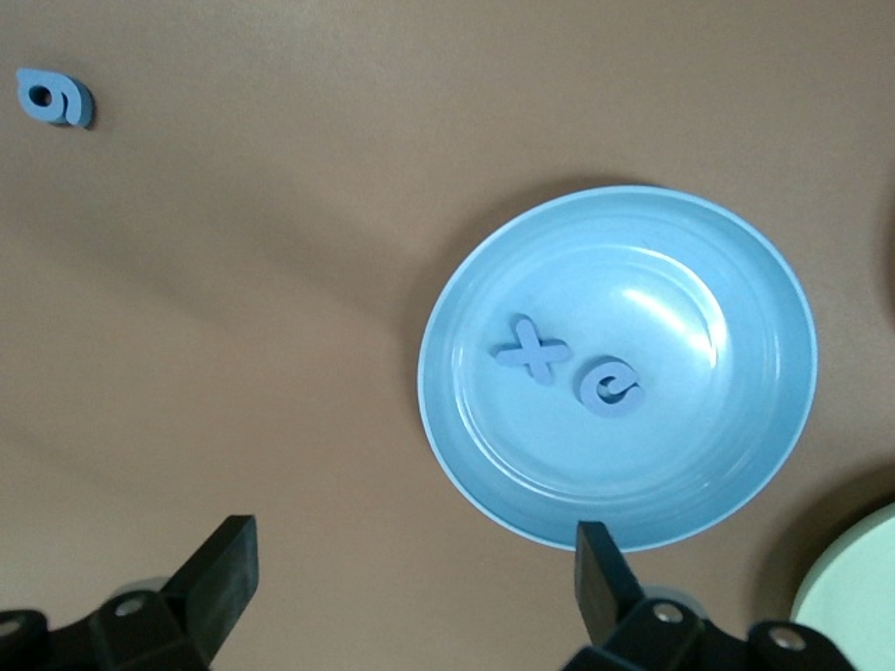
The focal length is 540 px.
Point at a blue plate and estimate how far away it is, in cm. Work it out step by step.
Pixel: (727, 477)
Edge pixels: (418, 369), (817, 369)
Size in the image = 817 - 418 = 399 px
Real size: about 19.5 cm
Depth = focal length * real size / size in the image = 540 * 19.5 / 399 = 26.4 cm
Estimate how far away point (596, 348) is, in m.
0.289
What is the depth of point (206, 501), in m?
0.340
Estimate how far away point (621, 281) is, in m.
0.278
